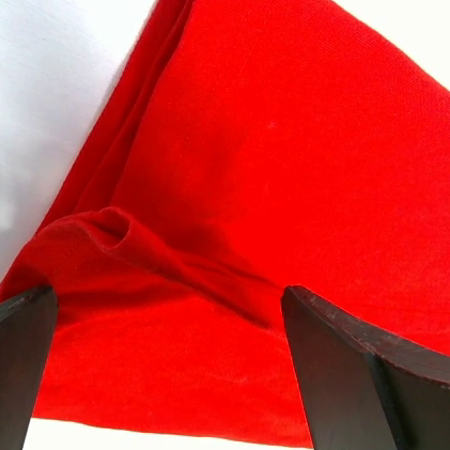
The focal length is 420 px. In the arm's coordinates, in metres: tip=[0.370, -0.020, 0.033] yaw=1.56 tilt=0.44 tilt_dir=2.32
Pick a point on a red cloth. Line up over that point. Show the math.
Red cloth: at (289, 144)
Where the gripper would land: (157, 268)
Offset right in the picture ≈ 0.055 m
Offset up in the picture ≈ 0.040 m
Picture right, in the arm's axes = (cos(yaw), sin(yaw)) = (cos(1.56), sin(1.56)) = (0.011, 1.000)
Picture up, in the arm's axes = (-sin(yaw), cos(yaw)) = (-1.000, 0.011)
Move = offset right * picture right + offset up * picture up = 0.055 * (0.011, 1.000) + 0.040 * (-1.000, 0.011) = (-0.039, 0.055) m
Target = tip + move = (0.370, -0.020) + (-0.039, 0.055) = (0.331, 0.035) m
Distance to move = sqrt((-0.039)^2 + 0.055^2) = 0.067 m
Lined up already (within 0.02 m)? 0.067 >= 0.02, so no
